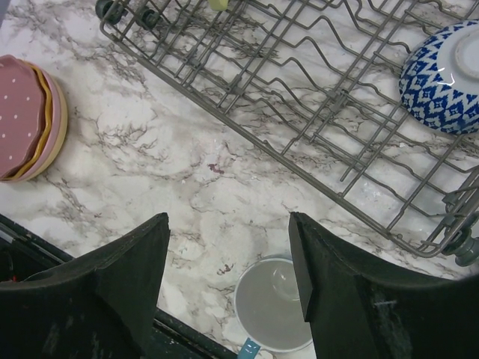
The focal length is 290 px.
**Question:** Camera-frame coordinates of the mug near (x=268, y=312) (x right, y up, z forward), in cm?
**Answer:** (2.8, -13.7, 30.7)

